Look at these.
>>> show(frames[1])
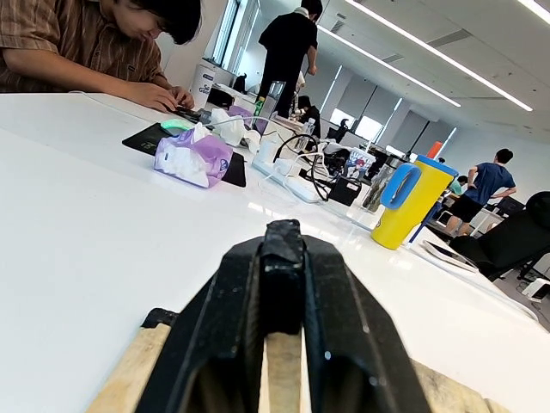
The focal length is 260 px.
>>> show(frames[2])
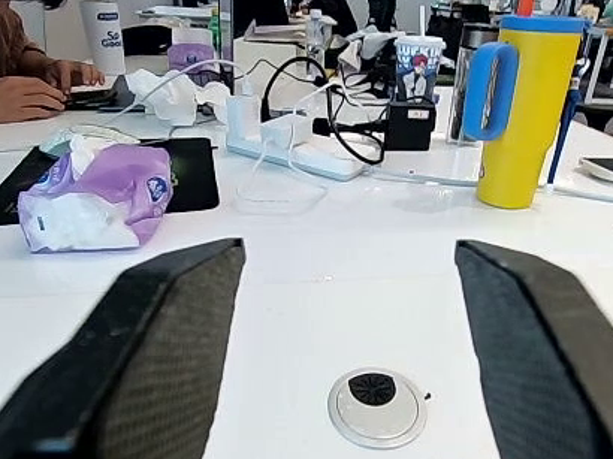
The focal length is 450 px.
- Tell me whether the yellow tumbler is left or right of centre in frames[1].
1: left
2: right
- 2
